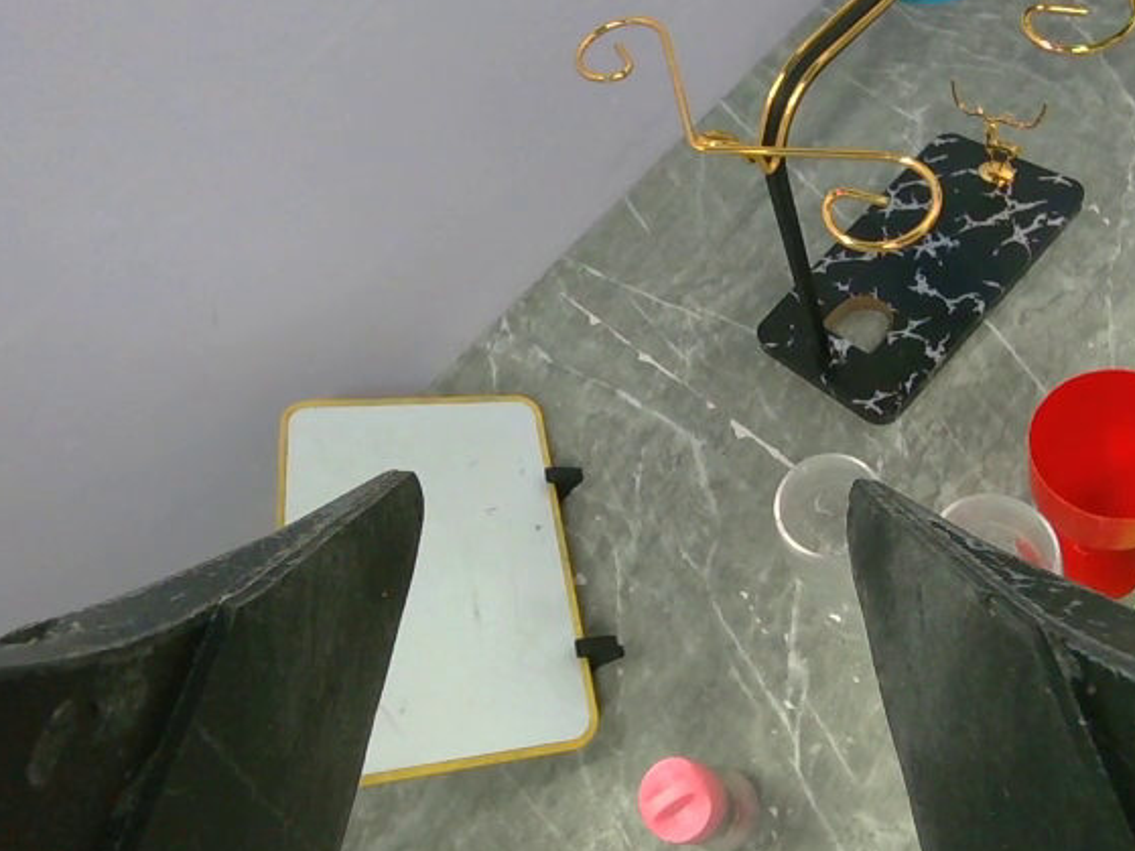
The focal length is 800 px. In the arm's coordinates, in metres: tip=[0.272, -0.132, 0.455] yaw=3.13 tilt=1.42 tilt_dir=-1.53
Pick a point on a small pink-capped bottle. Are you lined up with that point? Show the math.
Small pink-capped bottle: pixel (693, 805)
Where the gripper would land if lowered straight down: (869, 760)
Gap right in the picture ~ -0.083 m
Gap up in the picture ~ -0.032 m
Picture right, in the arm's axes = (cos(yaw), sin(yaw)) = (cos(3.13), sin(3.13)) = (-1.000, 0.012)
Picture up, in the arm's axes = (-sin(yaw), cos(yaw)) = (-0.012, -1.000)
Move = gap right * picture right + gap up * picture up = -0.083 * (-1.000, 0.012) + (-0.032) * (-0.012, -1.000) = (0.083, 0.031) m
Target = tip + move = (0.272, -0.132) + (0.083, 0.031) = (0.355, -0.101) m
Length of the move = sqrt(0.083**2 + 0.031**2) = 0.089 m
Lined up (within 0.02 m)? 0.089 >= 0.02, so no
